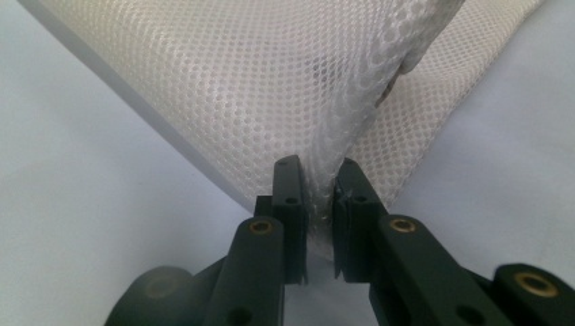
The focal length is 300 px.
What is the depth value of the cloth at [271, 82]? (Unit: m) 0.144
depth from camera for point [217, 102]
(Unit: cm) 12.0
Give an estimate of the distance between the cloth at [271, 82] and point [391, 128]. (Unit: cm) 6.1
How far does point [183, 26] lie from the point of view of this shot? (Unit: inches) 6.1
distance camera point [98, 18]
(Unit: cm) 15.5
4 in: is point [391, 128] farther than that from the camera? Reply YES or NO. YES.
